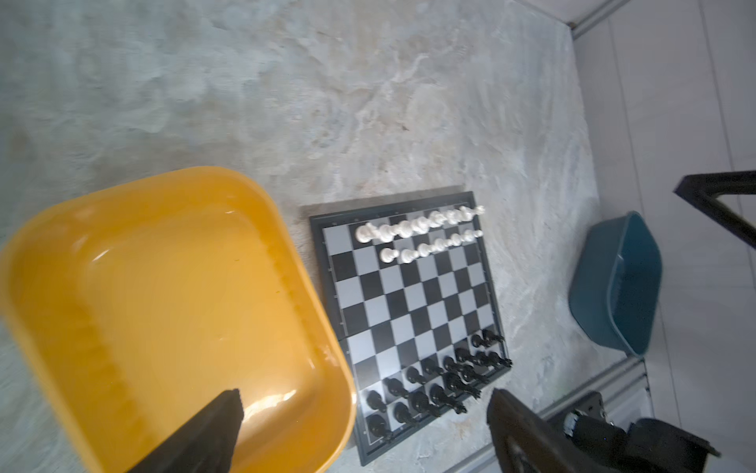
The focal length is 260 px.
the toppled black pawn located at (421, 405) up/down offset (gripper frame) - Down 19 centimetres
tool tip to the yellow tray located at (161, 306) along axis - 13 centimetres
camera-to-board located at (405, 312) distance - 32 centimetres
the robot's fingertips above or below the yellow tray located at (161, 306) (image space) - Below
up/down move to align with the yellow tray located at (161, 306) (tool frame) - Down 5 centimetres
